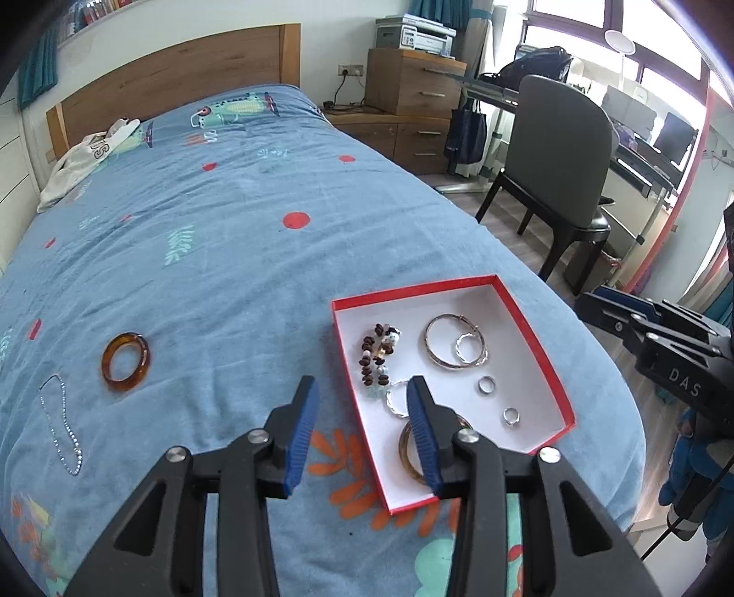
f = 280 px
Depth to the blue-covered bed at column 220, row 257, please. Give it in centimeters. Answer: 36.3 cm
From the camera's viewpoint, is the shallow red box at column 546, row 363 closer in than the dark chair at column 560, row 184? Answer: Yes
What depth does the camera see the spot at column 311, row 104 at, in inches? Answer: 41.9 in
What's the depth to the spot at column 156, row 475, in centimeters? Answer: 5.1 cm
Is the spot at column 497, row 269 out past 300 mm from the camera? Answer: Yes
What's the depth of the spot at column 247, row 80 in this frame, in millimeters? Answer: 1052 mm
